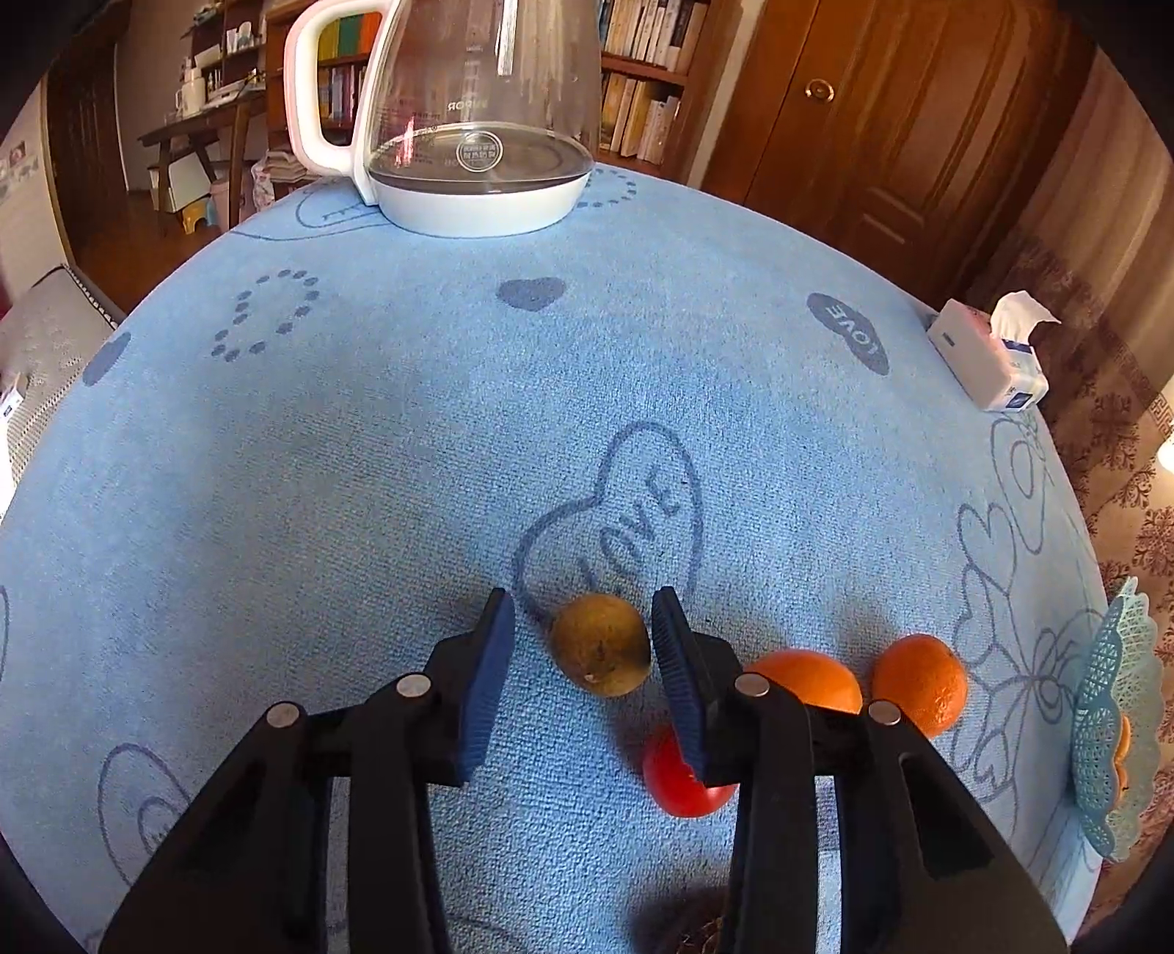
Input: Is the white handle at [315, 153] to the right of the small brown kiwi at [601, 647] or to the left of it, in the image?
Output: Left
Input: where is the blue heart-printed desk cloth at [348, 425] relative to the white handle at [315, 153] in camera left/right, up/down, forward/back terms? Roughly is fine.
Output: Right by 84 mm; down by 185 mm; back by 44 mm
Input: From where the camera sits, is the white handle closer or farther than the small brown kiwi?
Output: Farther
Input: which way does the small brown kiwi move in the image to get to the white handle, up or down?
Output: Up
